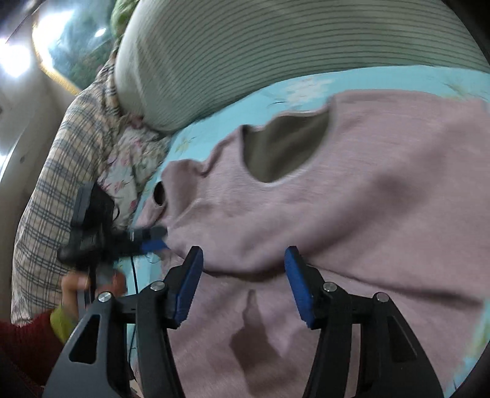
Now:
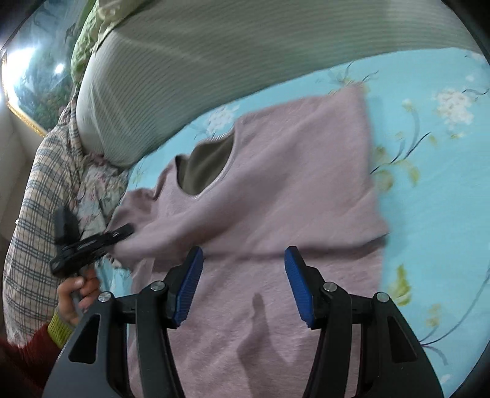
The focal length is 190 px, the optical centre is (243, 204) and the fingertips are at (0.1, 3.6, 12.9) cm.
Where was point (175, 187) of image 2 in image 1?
[237, 166]
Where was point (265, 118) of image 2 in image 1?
[374, 102]
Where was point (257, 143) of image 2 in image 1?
[363, 132]
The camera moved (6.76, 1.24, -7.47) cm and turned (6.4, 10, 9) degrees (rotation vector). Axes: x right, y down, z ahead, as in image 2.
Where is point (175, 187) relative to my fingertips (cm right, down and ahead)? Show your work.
Same point in image 1: (237, 166)
Lens distortion: too large to triangulate
Depth ≈ 33.8 cm
Right of the camera ≈ -12.6 cm
Down from the camera ≈ -3.1 cm
Offset = (right, down, depth) - fingertips = (-12.6, -3.1, 33.8) - (0.1, 3.6, 12.9) = (-12.7, -6.7, 20.9) cm
Between the fingers? no
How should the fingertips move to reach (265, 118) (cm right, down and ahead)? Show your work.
Same point in image 1: (374, 102)
Lens distortion: too large to triangulate
Depth ≈ 25.5 cm
Right of the camera ≈ 3.2 cm
Down from the camera ≈ -12.6 cm
Offset = (right, down, depth) - fingertips = (3.2, -12.6, 25.5) - (0.1, 3.6, 12.9) = (3.1, -16.2, 12.6) cm
Between the fingers? no
